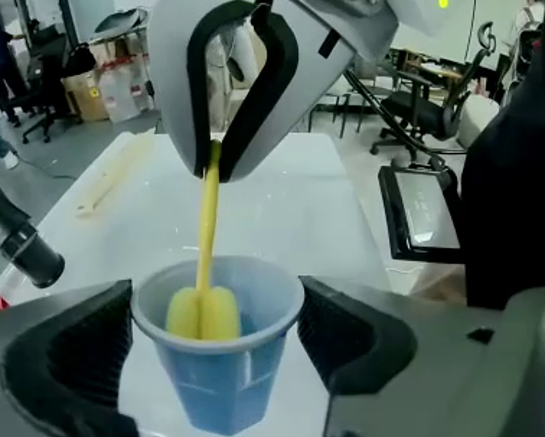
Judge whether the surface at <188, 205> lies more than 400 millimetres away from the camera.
nope
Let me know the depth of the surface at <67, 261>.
Estimated at 173 millimetres.
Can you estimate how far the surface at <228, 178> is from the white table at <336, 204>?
It comes to 199 millimetres.
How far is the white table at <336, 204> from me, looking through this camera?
Approximately 289 millimetres.
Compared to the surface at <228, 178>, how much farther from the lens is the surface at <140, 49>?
Roughly 1266 millimetres.
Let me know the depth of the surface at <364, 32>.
That's 82 millimetres.
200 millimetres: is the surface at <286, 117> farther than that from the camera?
nope
